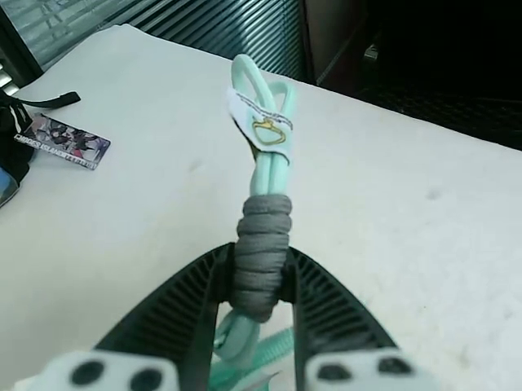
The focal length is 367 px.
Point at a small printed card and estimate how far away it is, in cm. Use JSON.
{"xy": [66, 140], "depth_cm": 45.0}
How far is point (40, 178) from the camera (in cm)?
44.7
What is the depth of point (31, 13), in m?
0.59
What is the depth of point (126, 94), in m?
0.52
